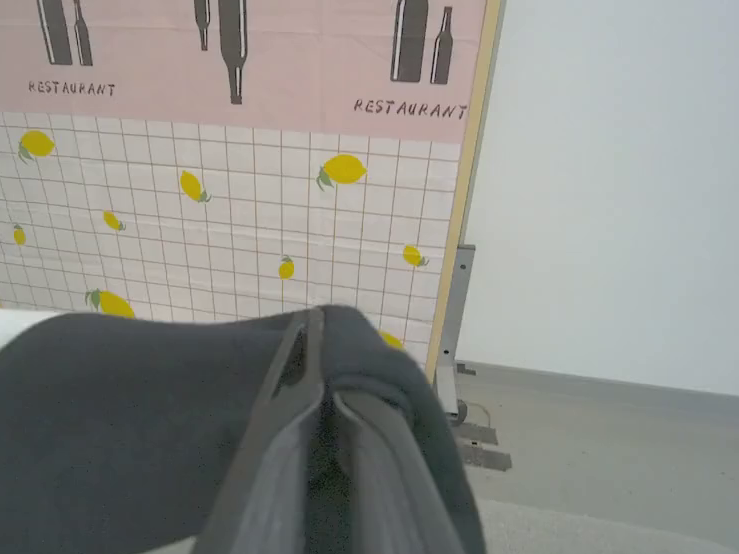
Question: What distance is pixel column 652, row 509 from the camera at?
[1] 95.4 cm
[2] 50.7 cm
Answer: 1

Question: Camera-to-pixel column 698, row 366 range?
[1] 66.2 cm
[2] 111.8 cm
[3] 188.9 cm
Answer: 2

Question: Check whether pixel column 268, row 33 lies at a greater depth than pixel column 615, row 358.
[1] No
[2] Yes
Answer: 1

Question: Need the farther of pixel column 660, row 385 and pixel column 377, row 157 from the camera.
[1] pixel column 660, row 385
[2] pixel column 377, row 157
Answer: 1

Question: Give me the range from the camera to pixel column 686, row 332.
[1] 108.7 cm
[2] 192.0 cm
[3] 339.1 cm
Answer: 1

